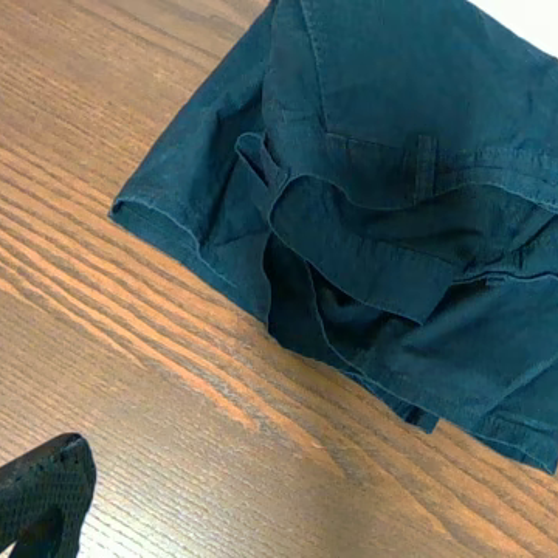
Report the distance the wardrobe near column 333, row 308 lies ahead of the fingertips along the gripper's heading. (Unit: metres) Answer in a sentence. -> I can't answer that: there isn't a wardrobe in the photo.
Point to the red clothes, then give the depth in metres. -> I don't see any red clothes in this image.
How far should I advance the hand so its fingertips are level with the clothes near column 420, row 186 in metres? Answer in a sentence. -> Projected onto the approach axis, the distance from the fingertips to the clothes near column 420, row 186 comes to 0.240m.
